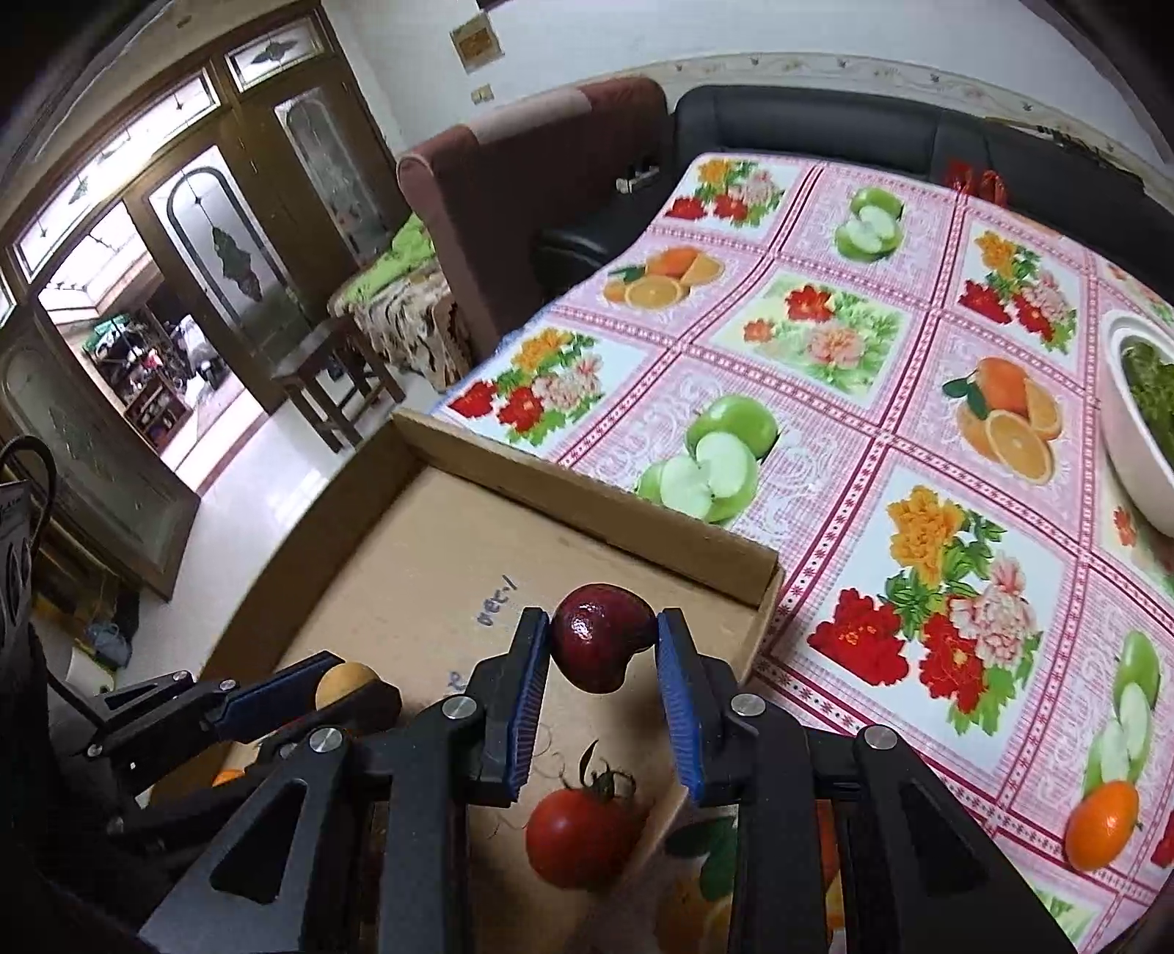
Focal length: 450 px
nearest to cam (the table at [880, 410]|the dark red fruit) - the dark red fruit
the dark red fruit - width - 2.4 centimetres
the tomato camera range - 10.0 centimetres
